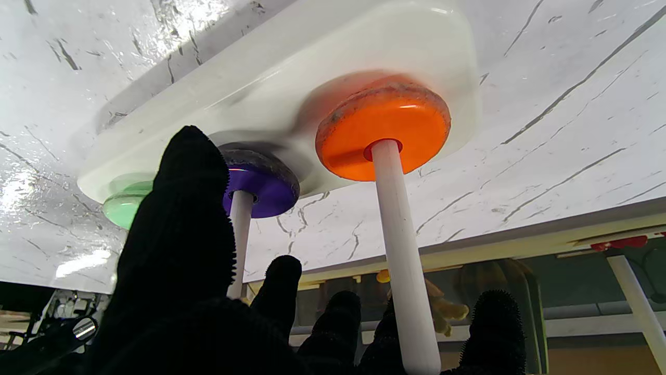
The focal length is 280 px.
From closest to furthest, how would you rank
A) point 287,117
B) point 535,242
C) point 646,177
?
point 287,117 < point 646,177 < point 535,242

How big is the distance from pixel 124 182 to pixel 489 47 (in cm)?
19.1

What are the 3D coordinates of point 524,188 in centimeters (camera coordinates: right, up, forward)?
(16.6, 0.7, 23.3)

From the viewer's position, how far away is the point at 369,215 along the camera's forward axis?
28.1 cm

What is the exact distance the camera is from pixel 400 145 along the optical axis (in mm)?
110

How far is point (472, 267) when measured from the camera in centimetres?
54.5

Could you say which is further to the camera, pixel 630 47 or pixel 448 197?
pixel 448 197

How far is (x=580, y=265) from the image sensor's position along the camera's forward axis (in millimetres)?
461

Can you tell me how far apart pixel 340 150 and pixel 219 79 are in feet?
0.176

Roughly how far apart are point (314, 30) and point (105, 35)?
0.094m

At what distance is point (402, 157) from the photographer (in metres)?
0.116

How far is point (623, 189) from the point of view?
0.767ft

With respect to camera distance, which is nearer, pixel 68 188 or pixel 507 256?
pixel 68 188

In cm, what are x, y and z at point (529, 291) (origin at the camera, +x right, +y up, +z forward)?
(35.4, -16.2, 48.1)

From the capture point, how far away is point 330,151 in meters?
0.112

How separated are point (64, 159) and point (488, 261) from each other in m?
0.617

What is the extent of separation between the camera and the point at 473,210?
269 millimetres
